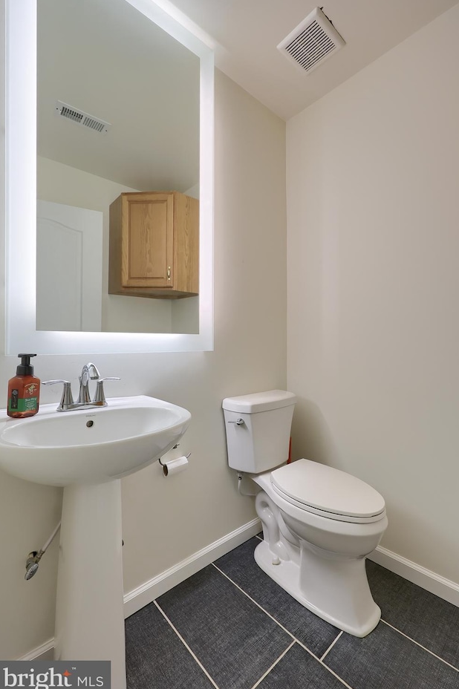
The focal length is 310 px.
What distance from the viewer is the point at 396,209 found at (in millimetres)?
1434

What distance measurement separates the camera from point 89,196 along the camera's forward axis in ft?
3.84

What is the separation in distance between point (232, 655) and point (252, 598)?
26 centimetres

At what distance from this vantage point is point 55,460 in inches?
27.5

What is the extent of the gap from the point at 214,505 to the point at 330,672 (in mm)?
711

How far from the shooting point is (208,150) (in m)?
1.49

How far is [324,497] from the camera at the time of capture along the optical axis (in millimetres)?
1166

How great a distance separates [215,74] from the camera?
5.04ft

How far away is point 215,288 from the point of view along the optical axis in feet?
5.02

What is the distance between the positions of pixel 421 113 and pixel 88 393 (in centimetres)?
179

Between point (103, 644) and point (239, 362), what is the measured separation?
3.72ft

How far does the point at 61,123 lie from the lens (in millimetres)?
1098

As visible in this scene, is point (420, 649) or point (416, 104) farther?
point (416, 104)

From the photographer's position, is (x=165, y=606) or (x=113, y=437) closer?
(x=113, y=437)

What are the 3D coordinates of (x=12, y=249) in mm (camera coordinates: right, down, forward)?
(-678, -298, 978)

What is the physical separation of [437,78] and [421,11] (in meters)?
0.27

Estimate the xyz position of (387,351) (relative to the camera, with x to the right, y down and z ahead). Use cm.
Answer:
(75, 3, 147)

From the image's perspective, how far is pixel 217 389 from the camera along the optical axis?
1.54 meters

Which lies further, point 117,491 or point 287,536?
point 287,536

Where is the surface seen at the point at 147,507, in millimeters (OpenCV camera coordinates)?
(-335, 667, 1287)

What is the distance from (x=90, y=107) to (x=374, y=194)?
129 centimetres
